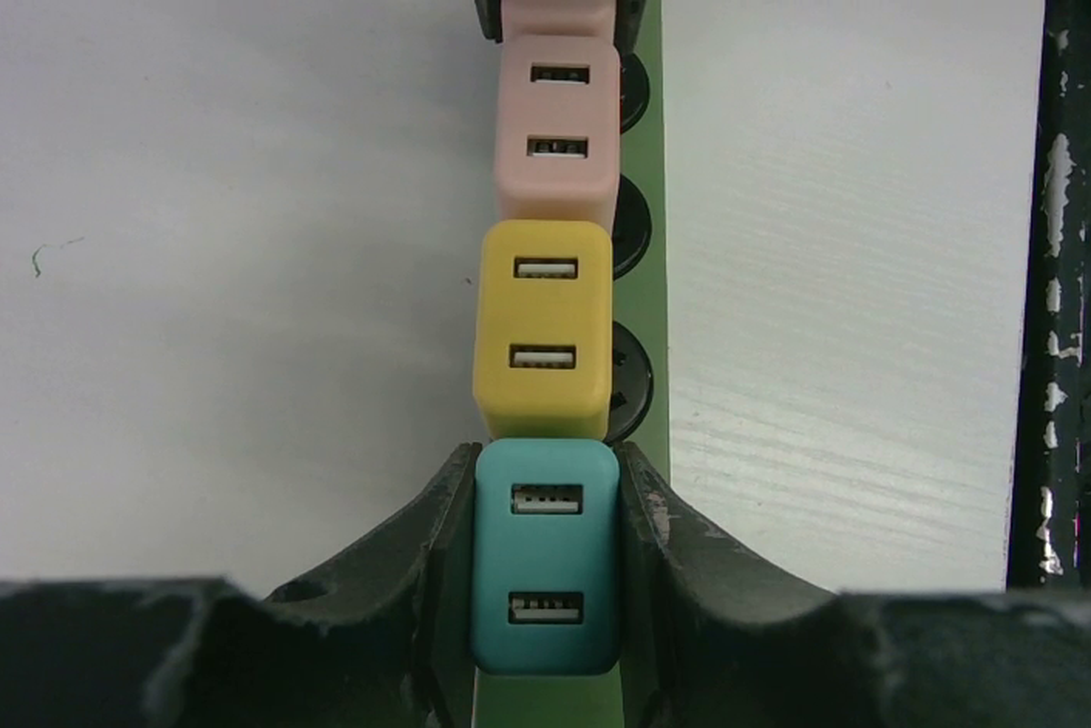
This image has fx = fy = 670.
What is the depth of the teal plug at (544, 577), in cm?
11.1
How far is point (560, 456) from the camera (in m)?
0.117
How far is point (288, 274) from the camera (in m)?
0.208
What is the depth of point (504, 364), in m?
0.122
